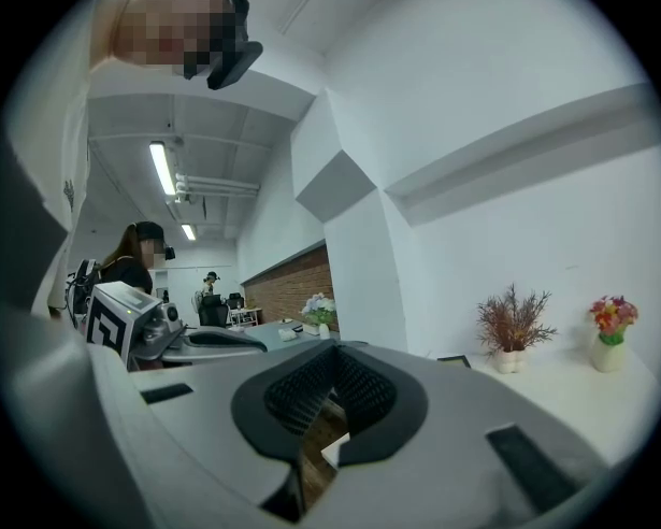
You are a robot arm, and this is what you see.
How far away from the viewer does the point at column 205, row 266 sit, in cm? 426.6 cm
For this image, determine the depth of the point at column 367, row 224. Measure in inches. 24.5 in
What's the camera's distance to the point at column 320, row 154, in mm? 595 mm
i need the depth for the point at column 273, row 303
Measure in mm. 2278 mm
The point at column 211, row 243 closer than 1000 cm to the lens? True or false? True
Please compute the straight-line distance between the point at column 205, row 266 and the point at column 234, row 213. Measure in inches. 88.2 in
